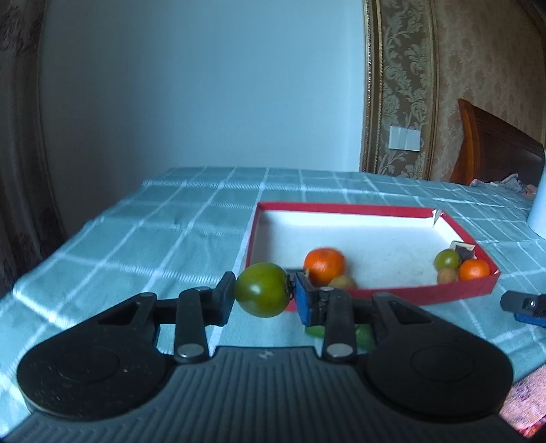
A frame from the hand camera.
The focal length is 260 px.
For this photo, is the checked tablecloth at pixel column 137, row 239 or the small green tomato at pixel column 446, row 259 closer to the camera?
The small green tomato

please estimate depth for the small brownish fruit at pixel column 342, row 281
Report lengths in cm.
22.6 centimetres

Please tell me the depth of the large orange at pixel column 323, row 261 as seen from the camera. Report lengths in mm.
247 millimetres

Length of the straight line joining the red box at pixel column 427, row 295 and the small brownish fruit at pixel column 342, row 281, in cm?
9.4 centimetres

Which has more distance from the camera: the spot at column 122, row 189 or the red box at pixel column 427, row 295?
The spot at column 122, row 189

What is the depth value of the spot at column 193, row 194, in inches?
20.0 inches

